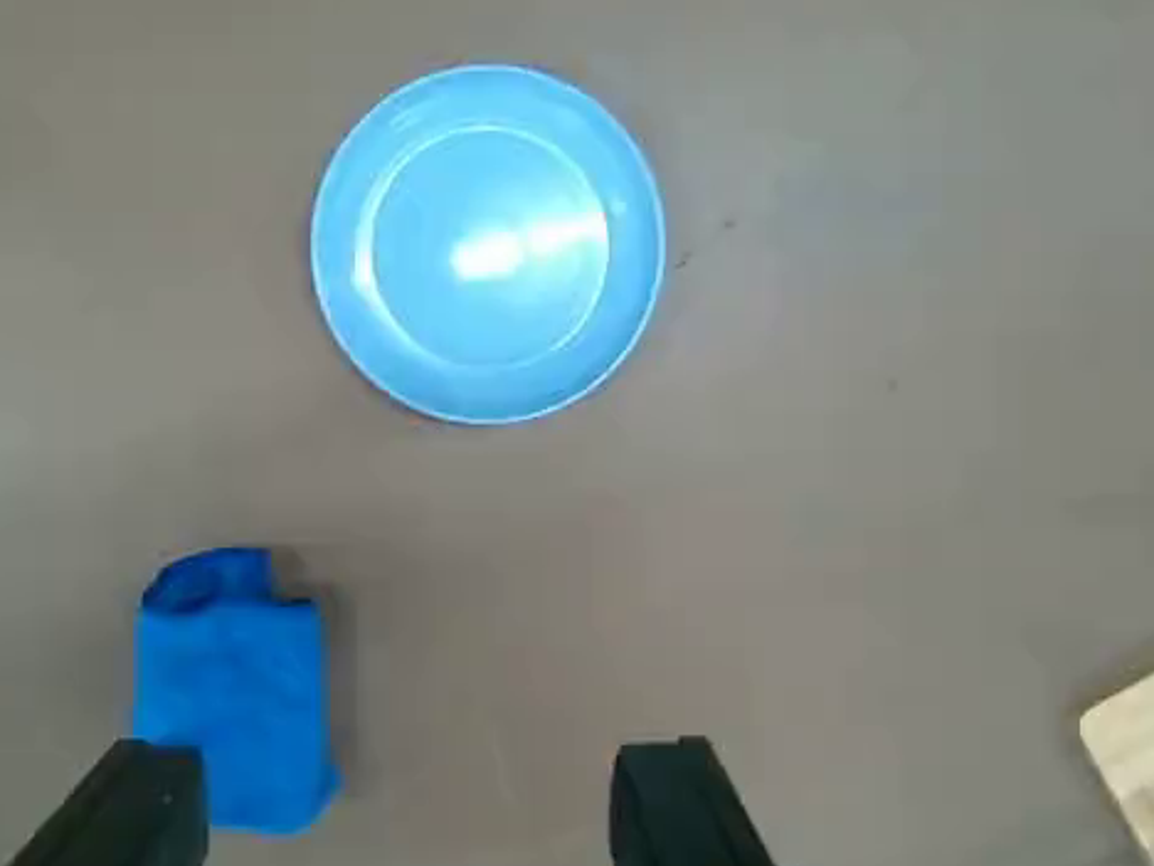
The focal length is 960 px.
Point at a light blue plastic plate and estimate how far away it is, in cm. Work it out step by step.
Location: (486, 228)
Endpoints: (486, 67), (486, 423)
Span in the image = 423 - 67 = 356 px
Actual span ~ 19.6 cm
Distance from the camera = focal length * actual span / span in the image = 960 * 19.6 / 356 = 52.9 cm
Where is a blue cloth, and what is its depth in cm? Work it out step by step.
Location: (230, 659)
Endpoints: (213, 552), (244, 827)
Span in the image = sqrt((244 - 213)**2 + (827 - 552)**2) = 277 px
Actual span ~ 16.8 cm
Distance from the camera = focal length * actual span / span in the image = 960 * 16.8 / 277 = 58.2 cm
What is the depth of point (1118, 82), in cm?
53.4
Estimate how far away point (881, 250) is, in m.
0.551
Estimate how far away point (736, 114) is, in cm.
54.1
